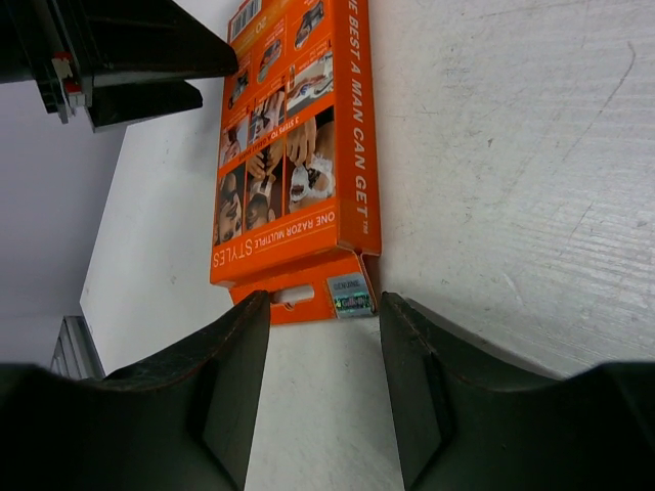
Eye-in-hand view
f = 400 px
Question: distance from camera to the surface at <213, 470>? Tell me briefly.
Answer: Roughly 8.0 centimetres from the viewpoint.

Question: distance from camera to the surface at <355, 52>? Tell me briefly.
Answer: Roughly 17.4 centimetres from the viewpoint.

Question: distance from camera to the surface at <379, 370>? Tell me briefly.
Answer: Roughly 14.8 centimetres from the viewpoint.

Question: distance from camera to the surface at <293, 231>? Tell me briefly.
Answer: Roughly 16.1 centimetres from the viewpoint.

Question: distance from camera to the surface at <130, 351>? Tell me briefly.
Answer: Roughly 35.5 centimetres from the viewpoint.

